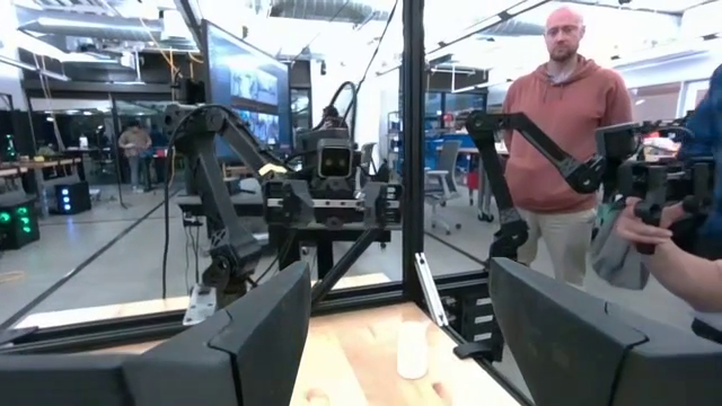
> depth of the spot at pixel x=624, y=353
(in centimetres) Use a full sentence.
Relative to the camera, the spot at pixel x=624, y=353 sits at a depth of 5.7cm.
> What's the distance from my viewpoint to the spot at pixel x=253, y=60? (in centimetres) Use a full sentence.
The spot at pixel x=253, y=60 has a depth from the camera of 138.2cm.
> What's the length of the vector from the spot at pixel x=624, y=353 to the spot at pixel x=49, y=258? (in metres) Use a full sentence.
The distance of the spot at pixel x=624, y=353 from the spot at pixel x=49, y=258 is about 4.951m.
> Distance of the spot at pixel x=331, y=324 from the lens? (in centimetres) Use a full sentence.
Measured from the camera, the spot at pixel x=331, y=324 is 68.1cm away.
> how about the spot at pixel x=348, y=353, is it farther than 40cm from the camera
yes
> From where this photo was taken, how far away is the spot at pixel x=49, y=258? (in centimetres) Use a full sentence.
From the lens, the spot at pixel x=49, y=258 is about 372.2cm away.
